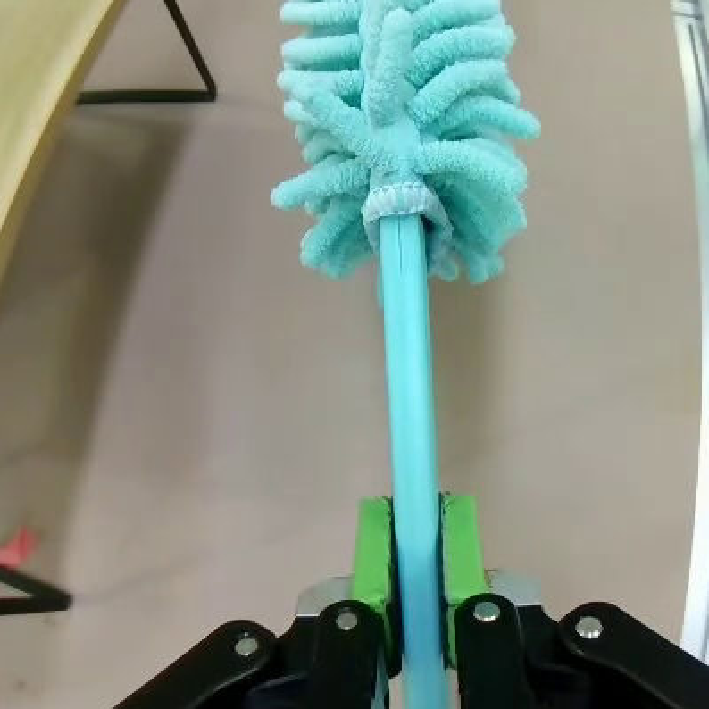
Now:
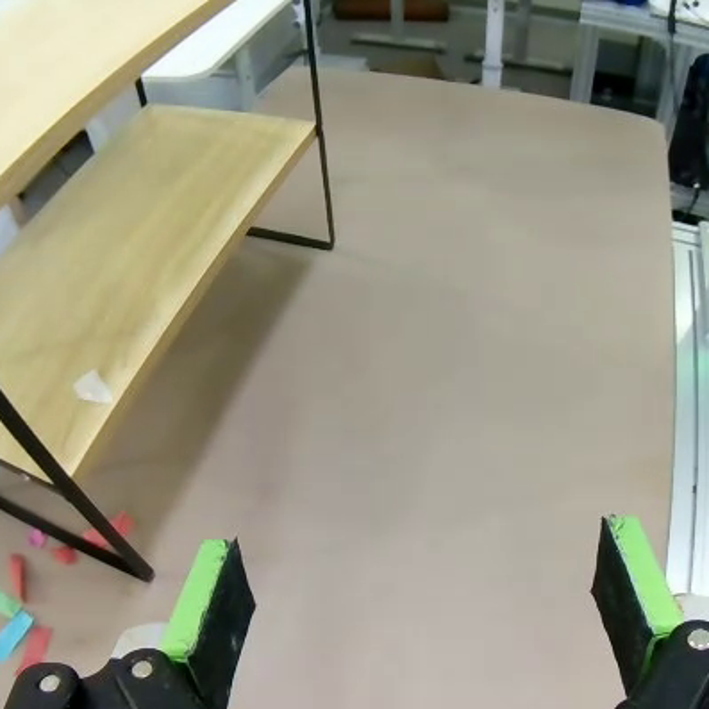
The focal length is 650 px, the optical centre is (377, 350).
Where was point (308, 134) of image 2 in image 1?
out of view
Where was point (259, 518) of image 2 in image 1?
[174, 511]
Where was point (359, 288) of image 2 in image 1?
[257, 152]
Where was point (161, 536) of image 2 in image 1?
[70, 551]
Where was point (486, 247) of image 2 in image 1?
hidden
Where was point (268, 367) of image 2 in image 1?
[153, 291]
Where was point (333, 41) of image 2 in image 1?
out of view
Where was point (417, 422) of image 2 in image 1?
[353, 344]
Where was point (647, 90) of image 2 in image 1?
out of view
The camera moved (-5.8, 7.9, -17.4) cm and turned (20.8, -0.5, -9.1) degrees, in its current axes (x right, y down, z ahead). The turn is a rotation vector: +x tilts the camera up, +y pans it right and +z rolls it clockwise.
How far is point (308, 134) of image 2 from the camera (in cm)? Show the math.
Match in image 1: out of view, so can't triangulate
Estimated depth ≈ 57.5 cm
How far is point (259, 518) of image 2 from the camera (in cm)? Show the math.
Match in image 1: (174, 511)
Lens distortion: too large to triangulate
Estimated depth ≈ 51.4 cm
